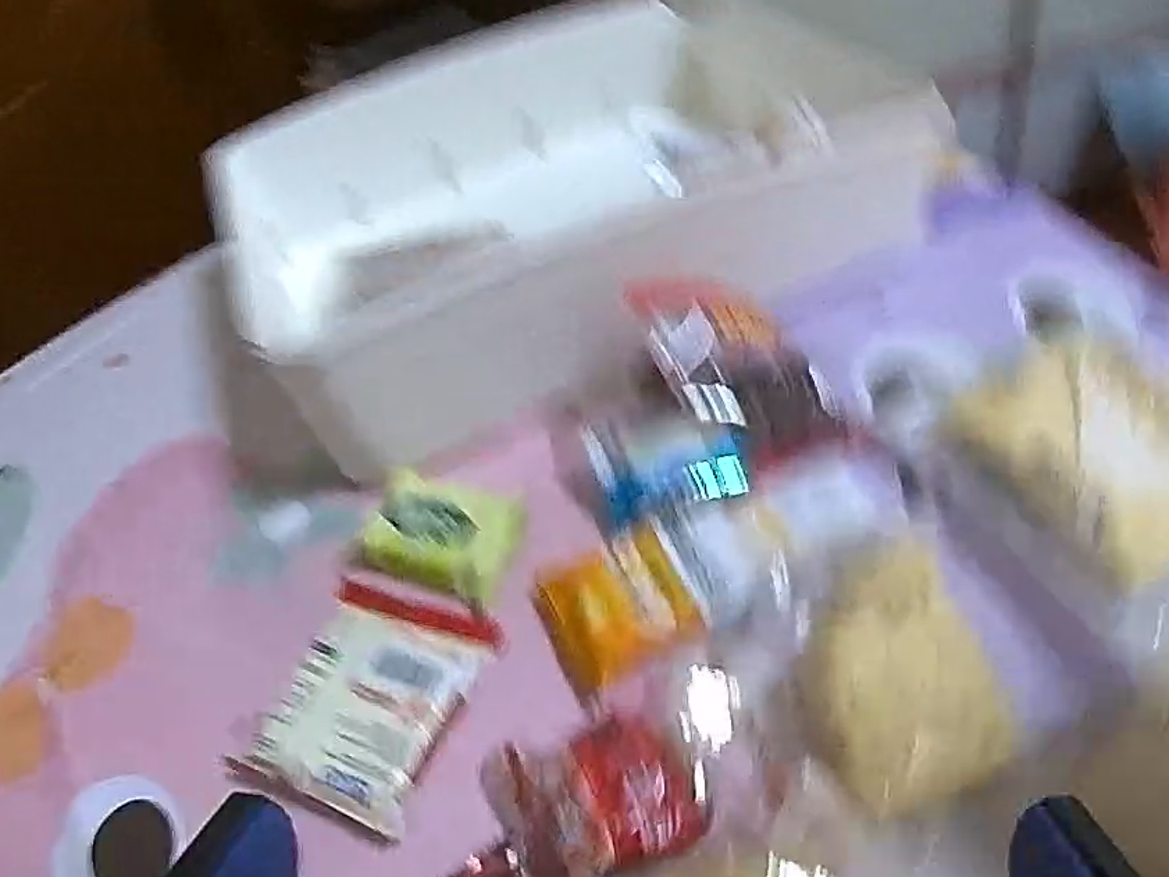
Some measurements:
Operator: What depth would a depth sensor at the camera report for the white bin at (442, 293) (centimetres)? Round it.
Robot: 28 centimeters.
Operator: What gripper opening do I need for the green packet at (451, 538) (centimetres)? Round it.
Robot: 4 centimeters.
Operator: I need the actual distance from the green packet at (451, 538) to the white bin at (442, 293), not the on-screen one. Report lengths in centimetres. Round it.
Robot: 9 centimeters.
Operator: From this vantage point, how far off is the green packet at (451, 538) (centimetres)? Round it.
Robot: 31 centimeters.
